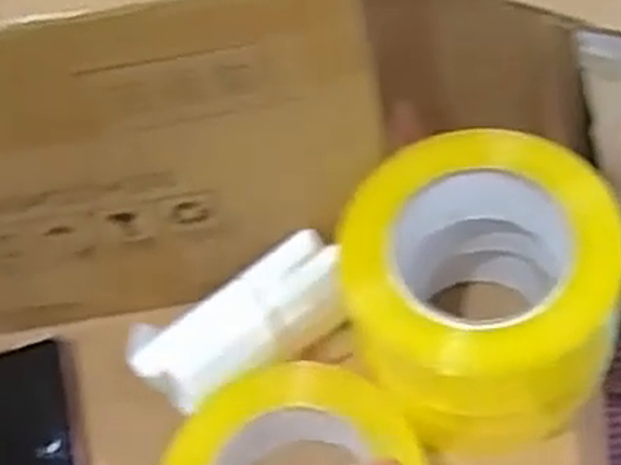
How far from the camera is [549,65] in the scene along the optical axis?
0.633 m

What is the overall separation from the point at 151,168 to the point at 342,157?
90 mm

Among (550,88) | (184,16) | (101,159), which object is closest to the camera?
(184,16)

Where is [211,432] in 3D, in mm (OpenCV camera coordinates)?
(-47, 95, 486)

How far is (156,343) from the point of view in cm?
50.8

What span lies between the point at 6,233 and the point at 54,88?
0.110 m

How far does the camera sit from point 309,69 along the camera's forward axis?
0.431 metres

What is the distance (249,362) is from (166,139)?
0.408 ft

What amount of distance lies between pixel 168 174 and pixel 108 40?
0.090 metres

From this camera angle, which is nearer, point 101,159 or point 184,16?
point 184,16

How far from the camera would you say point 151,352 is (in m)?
0.505

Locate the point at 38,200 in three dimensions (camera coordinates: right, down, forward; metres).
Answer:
(-0.130, -0.015, 0.494)

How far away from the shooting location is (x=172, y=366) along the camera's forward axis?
504 mm

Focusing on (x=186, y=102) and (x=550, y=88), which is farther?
(x=550, y=88)

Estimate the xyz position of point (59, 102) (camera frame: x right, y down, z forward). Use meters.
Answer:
(-0.105, -0.055, 0.431)

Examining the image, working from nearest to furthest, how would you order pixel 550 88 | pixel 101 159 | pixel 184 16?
pixel 184 16
pixel 101 159
pixel 550 88

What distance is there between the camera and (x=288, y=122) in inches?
18.10

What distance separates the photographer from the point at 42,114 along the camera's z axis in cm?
43.7

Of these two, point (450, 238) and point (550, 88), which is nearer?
point (450, 238)

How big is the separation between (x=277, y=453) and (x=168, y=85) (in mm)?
203

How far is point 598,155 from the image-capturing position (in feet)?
2.032

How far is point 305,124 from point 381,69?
21.5 centimetres

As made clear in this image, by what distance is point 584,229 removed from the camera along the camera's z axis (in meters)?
0.420
